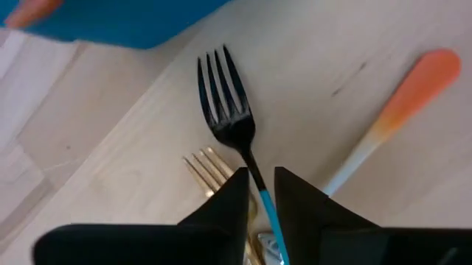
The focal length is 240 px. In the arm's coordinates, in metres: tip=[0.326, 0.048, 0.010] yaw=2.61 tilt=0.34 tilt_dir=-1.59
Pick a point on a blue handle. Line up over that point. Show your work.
Blue handle: at (268, 202)
Spot straight below the gripper: (263, 168)
Error right in the image ≈ 0.003 m
Error up in the image ≈ -0.018 m
Image right, in the arm's axes = (cos(yaw), sin(yaw)) = (cos(2.61), sin(2.61)) = (-0.862, 0.507)
Image up, in the arm's axes = (-sin(yaw), cos(yaw)) = (-0.507, -0.862)
Move = error right × image right + error up × image up = 0.003 × (-0.862, 0.507) + (-0.018) × (-0.507, -0.862) = (0.007, 0.017) m
New position = tip + move = (0.326, 0.048) + (0.007, 0.017) = (0.333, 0.065) m
Length of the move = √(0.007² + 0.017²) = 0.018 m
Lined up already (within 0.02 m)? 0.018 < 0.02, so yes
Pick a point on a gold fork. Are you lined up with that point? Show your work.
Gold fork: at (210, 170)
Spot straight below the gripper: (263, 168)
Error right in the image ≈ -0.030 m
Error up in the image ≈ -0.002 m
Image right, in the arm's axes = (cos(yaw), sin(yaw)) = (cos(2.61), sin(2.61)) = (-0.862, 0.507)
Image up, in the arm's axes = (-sin(yaw), cos(yaw)) = (-0.507, -0.862)
Move = error right × image right + error up × image up = -0.030 × (-0.862, 0.507) + (-0.002) × (-0.507, -0.862) = (0.027, -0.013) m
New position = tip + move = (0.326, 0.048) + (0.027, -0.013) = (0.353, 0.035) m
Length of the move = √(0.027² + (-0.013)²) = 0.030 m
Lined up (within 0.02 m)? 0.030 ≥ 0.02, so no
